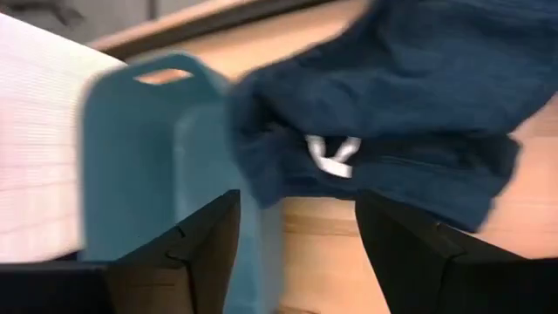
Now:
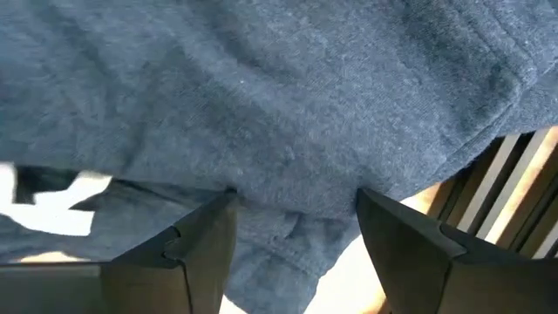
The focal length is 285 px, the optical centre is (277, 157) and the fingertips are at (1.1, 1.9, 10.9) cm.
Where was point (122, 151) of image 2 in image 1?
[365, 123]
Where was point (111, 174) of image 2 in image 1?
[360, 137]
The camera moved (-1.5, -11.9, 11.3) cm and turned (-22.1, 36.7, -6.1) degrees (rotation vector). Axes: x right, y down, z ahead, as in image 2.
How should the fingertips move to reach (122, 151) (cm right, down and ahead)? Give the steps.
In image 1: (365, 123)
Lens distortion: small
Without the rotation = (365, 123) rotated by (22.1, -36.7, 6.1) degrees = (183, -4)
Parallax in y = -4 - 151 = -155 px
Pixels from centre = -4 - 157 = -161 px
Depth = (focal length * move down - pixels from centre * move ahead) / parallax = (285 * (-11.9) - (-161) * 11.3) / (-155) = (-3391.5 - (-1819.3)) / (-155) = -1572.2 / (-155) = 10.1 cm
Right of the camera = (x - centre x) * depth / focal length = (122 - 277) * 10.1 / 285 = -5.5 cm
Down from the camera = (y - centre y) * depth / focal length = (151 - 157) * 10.1 / 285 = -0.2 cm
From the fingertips = (right, down, depth) - fingertips = (-5.5, -0.2, 10.1) - (1.1, 1.9, 10.9) = (-6.6, -2.1, -0.8) cm
Between the fingers? no
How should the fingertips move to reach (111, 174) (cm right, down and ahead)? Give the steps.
In image 1: (360, 137)
Lens distortion: small
Without the rotation = (360, 137) rotated by (22.1, -36.7, 6.1) degrees = (176, 11)
Parallax in y = 11 - 174 = -163 px
Pixels from centre = 11 - 157 = -146 px
Depth = (focal length * move down - pixels from centre * move ahead) / parallax = (285 * (-11.9) - (-146) * 11.3) / (-163) = (-3391.5 - (-1649.8)) / (-163) = -1741.7 / (-163) = 10.7 cm
Right of the camera = (x - centre x) * depth / focal length = (111 - 277) * 10.7 / 285 = -6.2 cm
Down from the camera = (y - centre y) * depth / focal length = (174 - 157) * 10.7 / 285 = 0.6 cm
From the fingertips = (right, down, depth) - fingertips = (-6.2, 0.6, 10.7) - (1.1, 1.9, 10.9) = (-7.3, -1.3, -0.2) cm
Between the fingers? no
